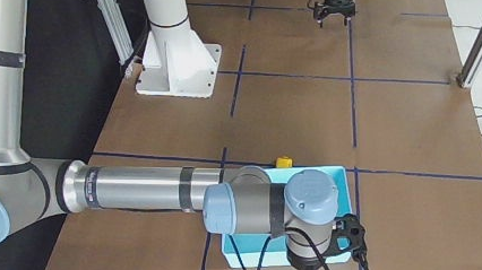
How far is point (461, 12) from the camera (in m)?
1.87
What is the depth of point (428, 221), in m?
1.14
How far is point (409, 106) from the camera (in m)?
1.39
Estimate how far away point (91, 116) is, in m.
1.46
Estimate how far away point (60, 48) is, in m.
1.20
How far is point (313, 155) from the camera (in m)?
1.27
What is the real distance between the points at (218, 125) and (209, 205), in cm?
77.9
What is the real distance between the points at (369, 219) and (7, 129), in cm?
86.0
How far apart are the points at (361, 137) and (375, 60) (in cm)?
38.2
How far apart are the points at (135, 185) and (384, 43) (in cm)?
119.7
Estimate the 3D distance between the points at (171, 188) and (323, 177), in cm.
28.0
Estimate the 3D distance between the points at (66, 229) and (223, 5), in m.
1.09
